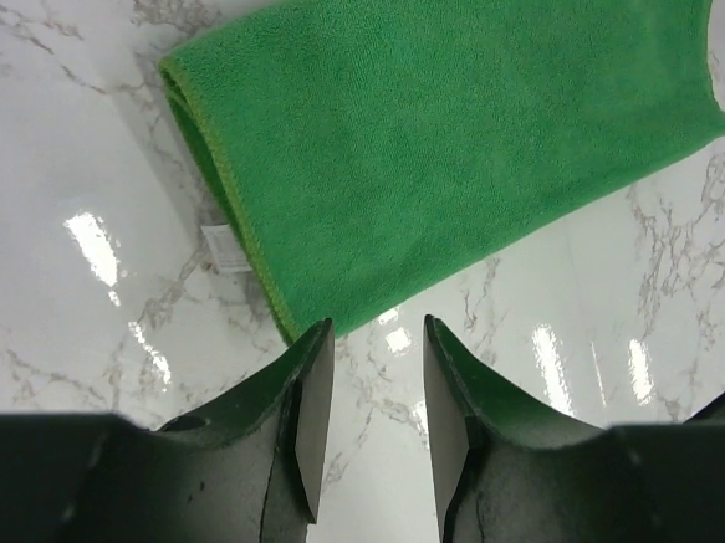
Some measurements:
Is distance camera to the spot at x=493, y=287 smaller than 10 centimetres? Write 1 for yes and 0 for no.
0
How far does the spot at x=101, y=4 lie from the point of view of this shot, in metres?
0.189 metres
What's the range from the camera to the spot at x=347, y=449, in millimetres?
282 millimetres
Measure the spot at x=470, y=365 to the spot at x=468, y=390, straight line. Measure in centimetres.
1.5 centimetres
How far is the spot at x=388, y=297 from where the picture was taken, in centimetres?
24.3 centimetres
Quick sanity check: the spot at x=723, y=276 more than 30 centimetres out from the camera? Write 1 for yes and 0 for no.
1
